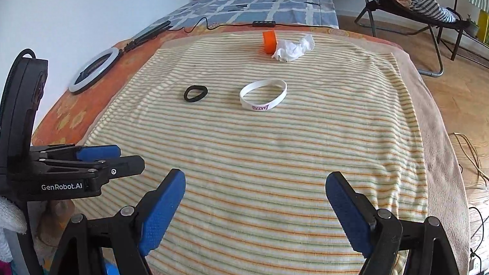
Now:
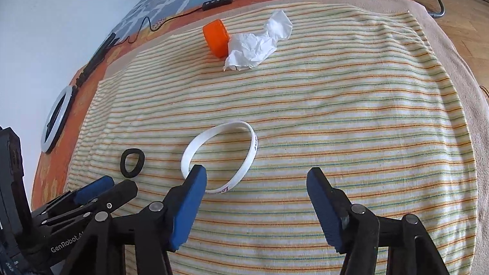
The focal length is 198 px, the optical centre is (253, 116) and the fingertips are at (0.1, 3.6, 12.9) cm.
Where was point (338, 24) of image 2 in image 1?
[341, 51]
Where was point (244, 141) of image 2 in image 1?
[278, 91]
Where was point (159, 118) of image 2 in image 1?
[221, 74]
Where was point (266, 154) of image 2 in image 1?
[291, 97]
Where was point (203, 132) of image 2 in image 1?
[255, 82]
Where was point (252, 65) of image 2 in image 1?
[288, 59]
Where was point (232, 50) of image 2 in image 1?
[279, 48]
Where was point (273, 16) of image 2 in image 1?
[305, 37]
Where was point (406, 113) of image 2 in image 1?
[371, 96]
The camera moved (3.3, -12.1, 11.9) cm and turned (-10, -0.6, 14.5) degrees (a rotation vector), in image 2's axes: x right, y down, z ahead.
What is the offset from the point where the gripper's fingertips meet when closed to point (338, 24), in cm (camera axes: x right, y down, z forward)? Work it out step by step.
In image 1: (341, 51)
Lens distortion: too large to triangulate
Estimated depth ≈ 21.3 cm
Right of the camera ≈ 10.7 cm
Down from the camera ≈ -11.6 cm
Offset = (right, down, depth) - fingertips = (10.7, -11.6, 21.3) - (0.1, 3.6, 12.9) = (10.6, -15.2, 8.4) cm
If I closed now, would that point be between the fingertips? no
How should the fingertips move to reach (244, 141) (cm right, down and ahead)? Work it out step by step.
In image 1: (278, 91)
Lens distortion: small
Without the rotation = (278, 91) rotated by (10, 0.6, -14.5) degrees = (269, 49)
Disparity in y = 49 - 141 = -92 px
Pixels from centre = 49 - 116 = -67 px
Depth = (focal length · move down - pixels from centre · move ahead) / disparity = (198 · (-12.1) - (-67) · 11.9) / (-92) = (-2395.8 - (-797.3)) / (-92) = -1598.5 / (-92) = 17.4 cm
Right of the camera = (x - centre x) · depth / focal length = (244 - 253) · 17.4 / 198 = -0.8 cm
Down from the camera = (y - centre y) · depth / focal length = (141 - 116) · 17.4 / 198 = 2.2 cm
Offset = (right, down, depth) - fingertips = (-0.8, 2.2, 17.4) - (0.1, 3.6, 12.9) = (-0.9, -1.4, 4.5) cm
If I closed now, would that point be between the fingertips? no
